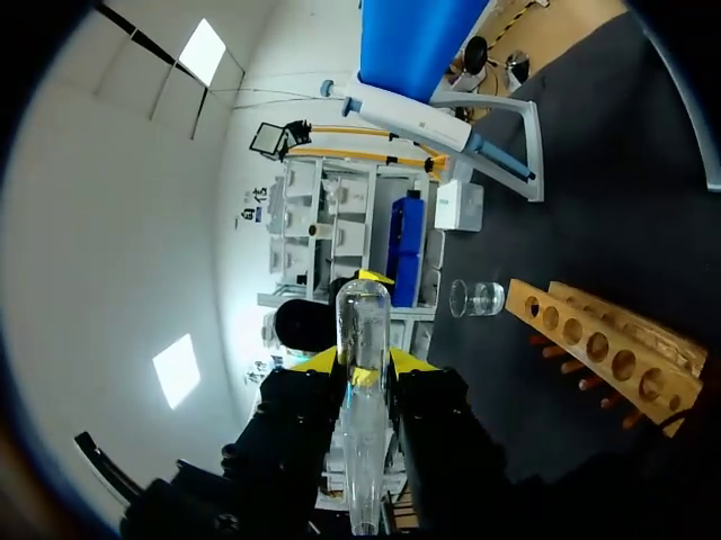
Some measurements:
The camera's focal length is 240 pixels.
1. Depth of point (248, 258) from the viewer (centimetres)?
232.1 centimetres
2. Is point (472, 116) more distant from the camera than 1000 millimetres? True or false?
True
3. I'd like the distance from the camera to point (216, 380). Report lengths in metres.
2.307 metres
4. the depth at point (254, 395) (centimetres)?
261.6 centimetres
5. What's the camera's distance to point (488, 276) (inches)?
16.4 inches
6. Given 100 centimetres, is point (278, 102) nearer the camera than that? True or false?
False
